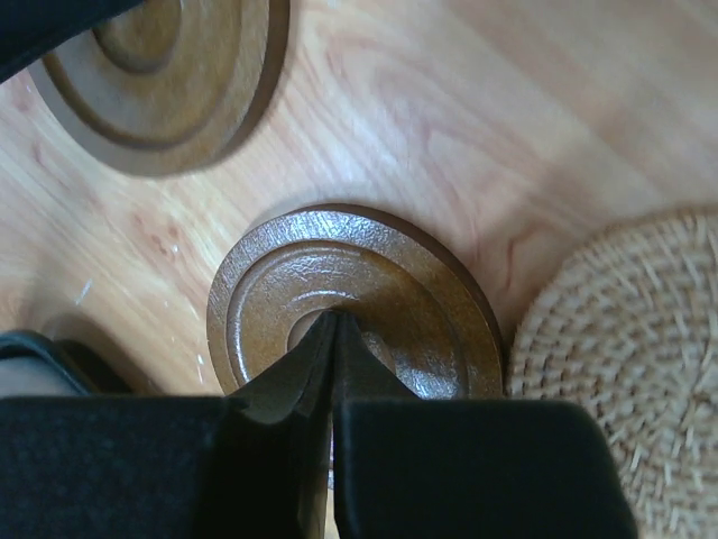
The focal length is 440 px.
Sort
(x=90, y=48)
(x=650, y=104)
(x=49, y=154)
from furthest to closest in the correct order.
(x=49, y=154), (x=90, y=48), (x=650, y=104)

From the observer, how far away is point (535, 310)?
0.409ft

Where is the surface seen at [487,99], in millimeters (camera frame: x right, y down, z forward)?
(35, -45, 117)

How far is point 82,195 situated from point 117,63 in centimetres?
6.2

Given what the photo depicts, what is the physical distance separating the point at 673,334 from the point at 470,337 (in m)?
0.053

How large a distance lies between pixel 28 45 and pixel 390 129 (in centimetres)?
10.8

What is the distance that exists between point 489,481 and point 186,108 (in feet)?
0.499

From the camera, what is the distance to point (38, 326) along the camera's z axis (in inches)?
9.17

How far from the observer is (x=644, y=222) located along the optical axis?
11.2 cm

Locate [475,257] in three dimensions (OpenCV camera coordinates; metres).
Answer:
(0.036, -0.003, 0.132)

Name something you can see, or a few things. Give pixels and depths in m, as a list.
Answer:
- woven tan coaster (640, 348): 0.118 m

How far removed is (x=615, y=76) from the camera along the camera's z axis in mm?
105

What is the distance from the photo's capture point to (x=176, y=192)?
0.167 m

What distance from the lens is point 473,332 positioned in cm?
13.1

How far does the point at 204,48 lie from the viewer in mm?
140

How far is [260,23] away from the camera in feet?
0.416

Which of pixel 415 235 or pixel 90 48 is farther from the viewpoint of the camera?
pixel 90 48

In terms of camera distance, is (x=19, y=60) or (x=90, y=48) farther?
(x=90, y=48)
